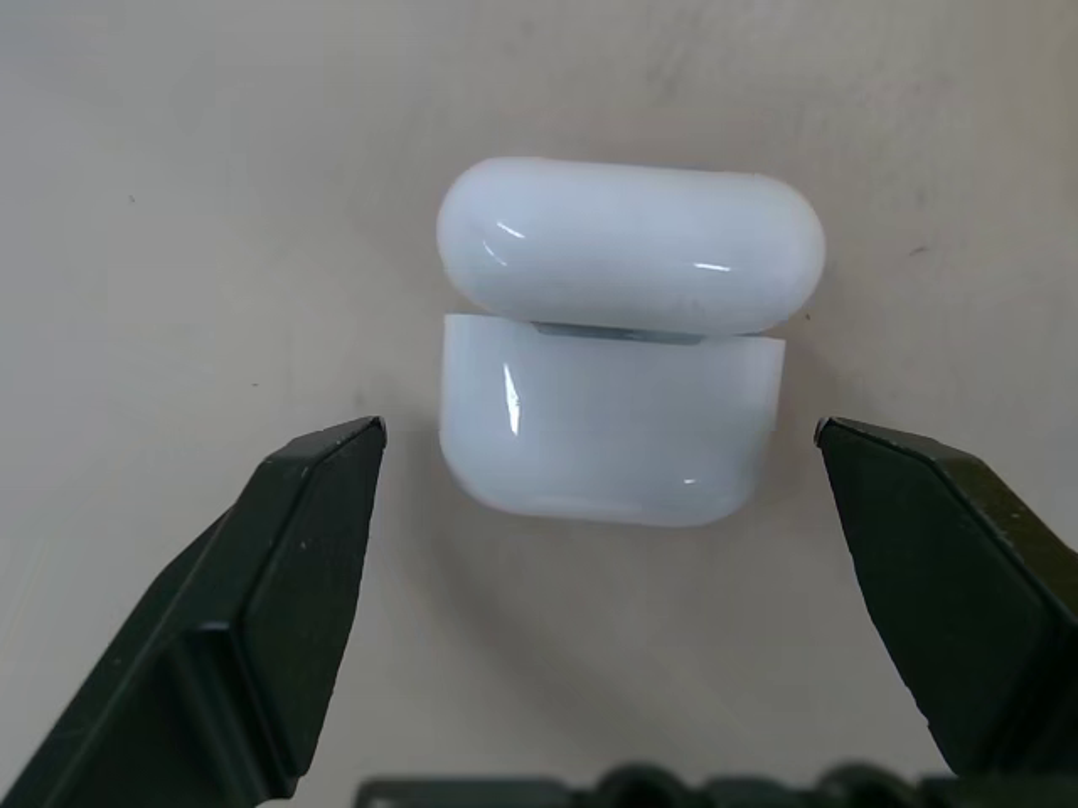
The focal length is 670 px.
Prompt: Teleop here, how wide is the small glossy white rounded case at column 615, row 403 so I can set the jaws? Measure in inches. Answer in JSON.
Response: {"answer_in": 2}

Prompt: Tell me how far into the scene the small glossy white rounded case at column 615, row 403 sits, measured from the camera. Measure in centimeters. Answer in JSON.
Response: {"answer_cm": 9}

